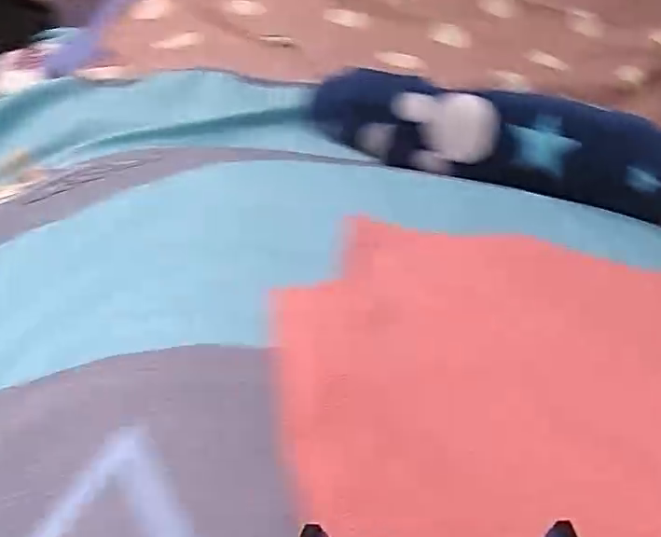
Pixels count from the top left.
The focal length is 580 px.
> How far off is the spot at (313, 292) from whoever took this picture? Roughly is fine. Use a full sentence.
The spot at (313, 292) lies at roughly 285 mm from the camera.
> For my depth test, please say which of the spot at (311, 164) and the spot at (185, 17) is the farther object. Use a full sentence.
Measured from the camera, the farther of the spot at (311, 164) and the spot at (185, 17) is the spot at (185, 17).
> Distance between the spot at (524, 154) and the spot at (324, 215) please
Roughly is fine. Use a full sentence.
The direct distance between the spot at (524, 154) and the spot at (324, 215) works out to 215 mm.
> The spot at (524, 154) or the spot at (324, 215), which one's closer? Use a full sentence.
The spot at (324, 215) and the spot at (524, 154) differ in depth, and the closer of them is the spot at (324, 215).
